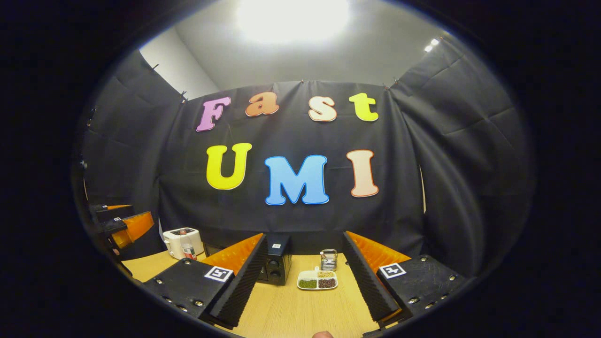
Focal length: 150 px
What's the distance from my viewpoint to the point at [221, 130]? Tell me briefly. Seen from the camera, the point at [221, 130] lies at a depth of 84.1 centimeters.
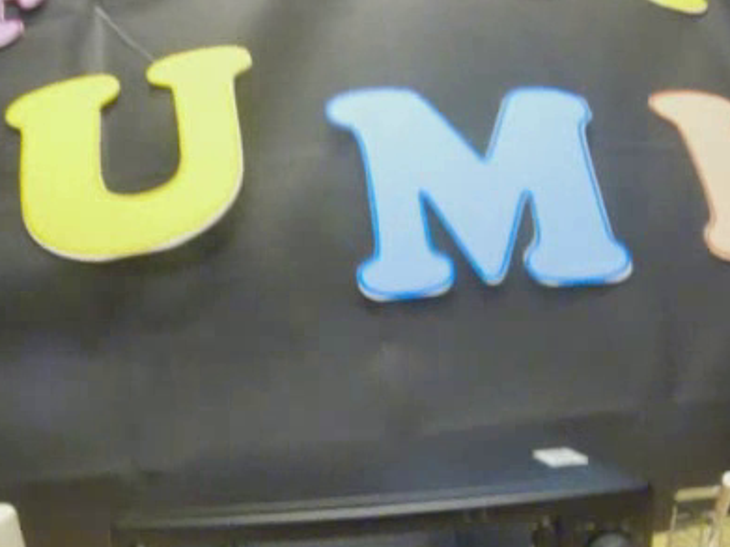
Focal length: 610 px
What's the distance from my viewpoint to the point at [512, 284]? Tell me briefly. Seen from the camera, the point at [512, 284] lies at a depth of 71.4 centimeters.
